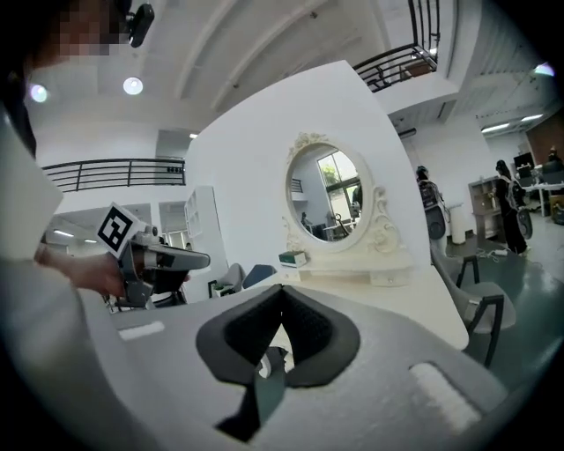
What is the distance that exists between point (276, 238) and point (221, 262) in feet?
3.400

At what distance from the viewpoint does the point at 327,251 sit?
69.8 cm

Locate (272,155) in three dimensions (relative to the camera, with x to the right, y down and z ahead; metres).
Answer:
(-0.073, -0.475, 0.899)

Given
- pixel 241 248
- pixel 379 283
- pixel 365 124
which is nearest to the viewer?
pixel 379 283

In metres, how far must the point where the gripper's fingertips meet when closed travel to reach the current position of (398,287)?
0.560

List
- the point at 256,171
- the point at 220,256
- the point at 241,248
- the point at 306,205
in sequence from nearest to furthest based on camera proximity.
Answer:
the point at 306,205
the point at 256,171
the point at 241,248
the point at 220,256

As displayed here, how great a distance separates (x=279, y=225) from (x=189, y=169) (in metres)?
2.903

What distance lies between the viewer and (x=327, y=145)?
638 mm

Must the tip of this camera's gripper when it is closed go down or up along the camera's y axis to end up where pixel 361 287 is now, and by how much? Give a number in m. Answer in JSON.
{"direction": "down", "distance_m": 0.229}

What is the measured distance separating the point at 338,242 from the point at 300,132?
0.673m

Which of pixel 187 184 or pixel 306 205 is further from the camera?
pixel 187 184

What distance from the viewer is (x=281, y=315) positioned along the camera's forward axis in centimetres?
9.9

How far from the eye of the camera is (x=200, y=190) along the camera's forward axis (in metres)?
1.573

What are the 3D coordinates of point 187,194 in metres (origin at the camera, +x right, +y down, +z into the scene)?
(-2.350, -0.672, 2.843)

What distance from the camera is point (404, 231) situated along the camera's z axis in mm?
455

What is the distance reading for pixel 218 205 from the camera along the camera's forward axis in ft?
5.239

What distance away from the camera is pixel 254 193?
3.542ft

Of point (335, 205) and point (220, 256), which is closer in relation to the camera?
point (335, 205)

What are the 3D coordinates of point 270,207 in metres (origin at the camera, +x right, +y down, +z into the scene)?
(-0.087, -0.103, 0.967)

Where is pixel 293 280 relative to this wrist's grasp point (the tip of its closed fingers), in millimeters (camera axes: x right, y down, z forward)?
(71, 292, 634)

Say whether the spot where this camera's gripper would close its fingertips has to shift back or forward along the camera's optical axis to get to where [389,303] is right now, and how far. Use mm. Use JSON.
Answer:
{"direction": "forward", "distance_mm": 224}

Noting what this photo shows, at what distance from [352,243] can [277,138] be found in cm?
83.1

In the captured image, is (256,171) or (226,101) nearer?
(256,171)

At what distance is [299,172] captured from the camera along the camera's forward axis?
2.603 ft

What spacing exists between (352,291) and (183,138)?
540.4cm

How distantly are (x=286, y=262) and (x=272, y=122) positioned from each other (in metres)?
0.994

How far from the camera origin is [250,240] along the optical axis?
119.6 centimetres
